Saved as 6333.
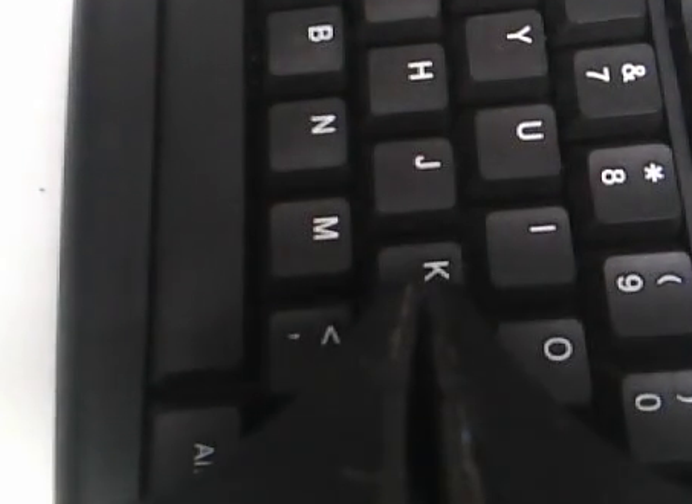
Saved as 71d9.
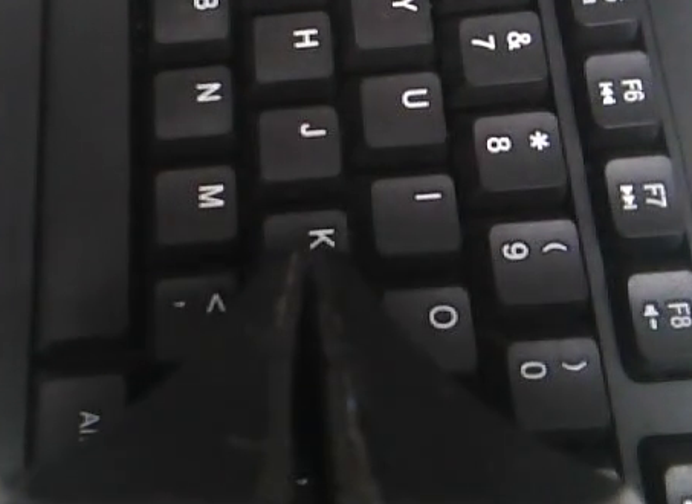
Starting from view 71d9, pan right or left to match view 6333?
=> left
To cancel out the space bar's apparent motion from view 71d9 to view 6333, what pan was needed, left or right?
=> right
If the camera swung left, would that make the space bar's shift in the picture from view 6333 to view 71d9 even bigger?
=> no
